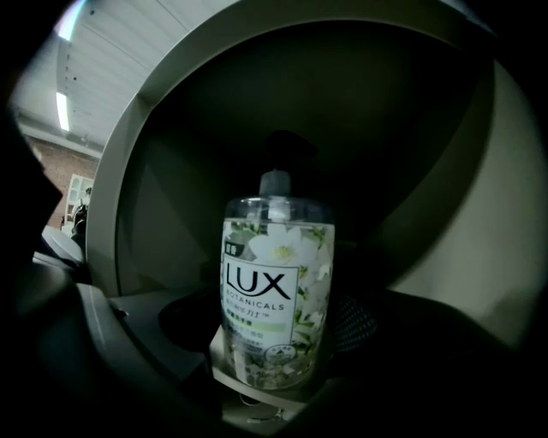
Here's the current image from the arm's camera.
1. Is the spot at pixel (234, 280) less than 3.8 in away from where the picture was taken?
yes
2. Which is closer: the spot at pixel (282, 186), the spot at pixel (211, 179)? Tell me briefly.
The spot at pixel (282, 186), I think.
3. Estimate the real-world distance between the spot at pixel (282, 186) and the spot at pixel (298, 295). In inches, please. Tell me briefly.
About 2.2 in, straight-line.
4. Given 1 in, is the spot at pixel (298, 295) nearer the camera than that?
no
